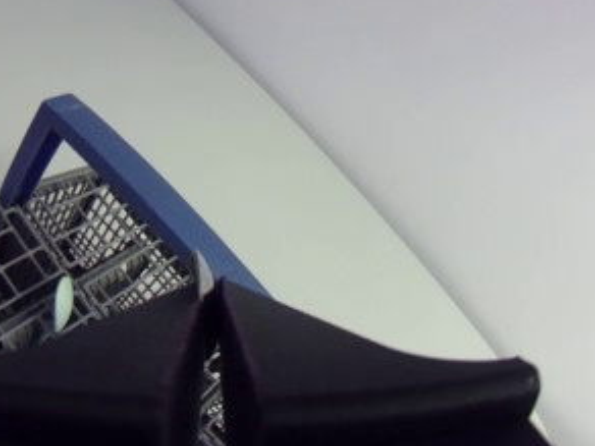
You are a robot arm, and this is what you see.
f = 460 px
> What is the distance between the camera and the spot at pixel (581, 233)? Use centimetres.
It's 58.6 cm away.
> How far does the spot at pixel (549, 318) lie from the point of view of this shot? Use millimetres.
I'd estimate 659 mm.
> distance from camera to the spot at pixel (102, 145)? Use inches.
Estimated at 6.6 in.
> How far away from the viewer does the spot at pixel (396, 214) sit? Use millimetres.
It's about 712 mm away.
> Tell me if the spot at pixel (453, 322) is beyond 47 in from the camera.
No
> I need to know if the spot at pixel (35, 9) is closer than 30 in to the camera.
Yes
